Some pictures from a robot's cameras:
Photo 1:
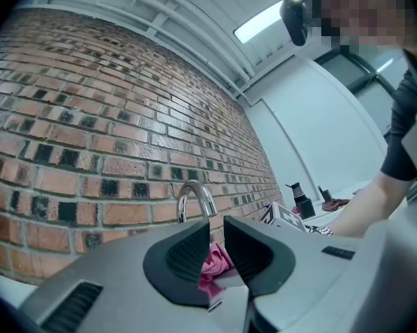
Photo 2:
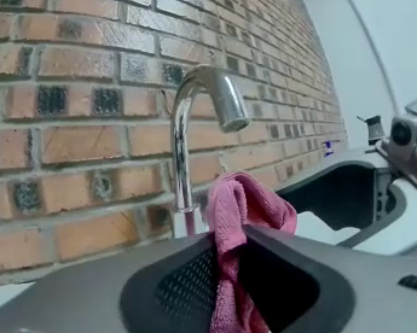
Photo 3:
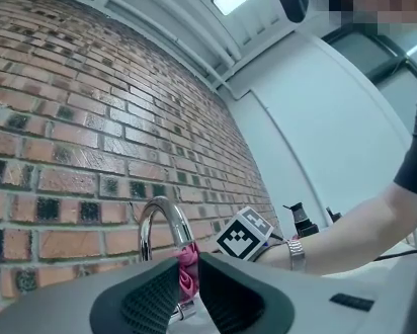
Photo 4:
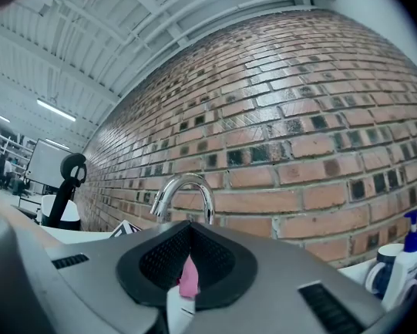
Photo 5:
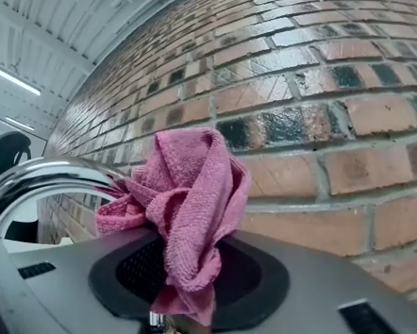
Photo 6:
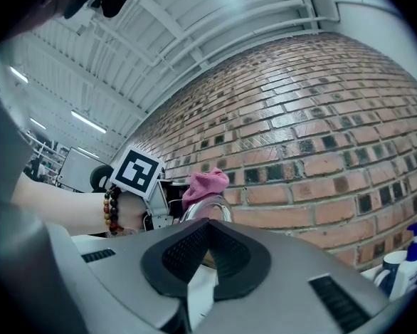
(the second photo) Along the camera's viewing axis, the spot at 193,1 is 35.1 centimetres out.
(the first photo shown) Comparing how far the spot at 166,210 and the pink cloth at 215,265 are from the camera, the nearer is the pink cloth at 215,265.
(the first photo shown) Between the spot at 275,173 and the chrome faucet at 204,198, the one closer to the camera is the chrome faucet at 204,198.
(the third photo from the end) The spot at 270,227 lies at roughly 24.2 centimetres from the camera.
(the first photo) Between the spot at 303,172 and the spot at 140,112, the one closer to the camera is the spot at 140,112.
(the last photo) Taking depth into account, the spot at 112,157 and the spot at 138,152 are 499.2 centimetres apart.
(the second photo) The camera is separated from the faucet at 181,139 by 23.0 centimetres.
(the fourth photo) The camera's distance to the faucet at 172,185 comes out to 16.5 centimetres.
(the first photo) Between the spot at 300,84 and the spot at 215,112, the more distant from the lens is the spot at 300,84.
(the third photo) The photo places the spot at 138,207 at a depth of 33.0 centimetres.
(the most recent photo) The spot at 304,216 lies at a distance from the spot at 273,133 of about 26.6 centimetres.
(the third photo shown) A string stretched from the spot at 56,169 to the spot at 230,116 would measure 173.6 centimetres.
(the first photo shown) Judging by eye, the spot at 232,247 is 9.3 centimetres from the camera.
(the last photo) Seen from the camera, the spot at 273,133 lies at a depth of 31.7 centimetres.
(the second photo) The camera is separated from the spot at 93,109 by 23.7 centimetres.
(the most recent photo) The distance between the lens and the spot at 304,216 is 19.2 centimetres.
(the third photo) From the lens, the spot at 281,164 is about 144.3 centimetres away.
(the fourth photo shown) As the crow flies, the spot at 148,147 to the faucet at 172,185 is 47.0 centimetres.
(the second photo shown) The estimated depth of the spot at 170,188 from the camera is 30.6 centimetres.
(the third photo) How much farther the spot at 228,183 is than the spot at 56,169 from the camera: 59.4 centimetres.
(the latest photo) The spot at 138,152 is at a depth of 14.9 centimetres.
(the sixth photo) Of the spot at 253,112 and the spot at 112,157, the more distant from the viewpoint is the spot at 112,157.
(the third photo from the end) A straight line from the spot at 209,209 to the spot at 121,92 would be 262.7 centimetres long.
